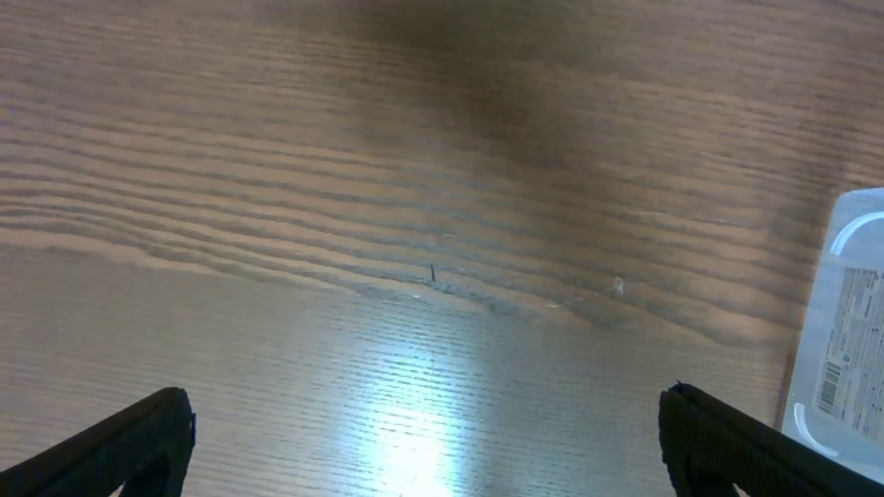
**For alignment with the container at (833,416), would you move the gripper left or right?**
Right.

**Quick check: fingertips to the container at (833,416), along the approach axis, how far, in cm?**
10.1 cm.

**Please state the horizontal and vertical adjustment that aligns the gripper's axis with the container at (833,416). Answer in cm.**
Right by 20.5 cm, then down by 10.9 cm.

